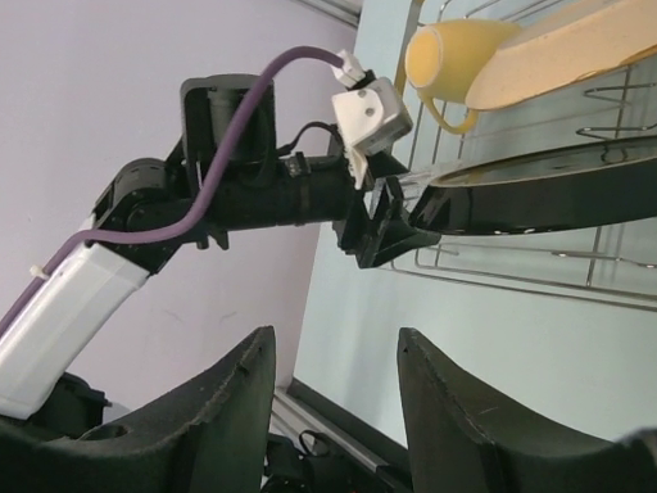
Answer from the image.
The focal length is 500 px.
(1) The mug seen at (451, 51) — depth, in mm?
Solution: Approximately 456 mm
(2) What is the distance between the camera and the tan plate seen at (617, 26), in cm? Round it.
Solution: Approximately 26 cm
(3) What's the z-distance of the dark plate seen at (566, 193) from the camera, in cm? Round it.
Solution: Approximately 24 cm
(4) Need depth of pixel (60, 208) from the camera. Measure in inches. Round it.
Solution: Approximately 31 in
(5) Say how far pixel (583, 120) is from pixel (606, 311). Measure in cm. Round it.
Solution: Approximately 17 cm
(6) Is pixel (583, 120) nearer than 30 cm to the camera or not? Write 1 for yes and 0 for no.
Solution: 0
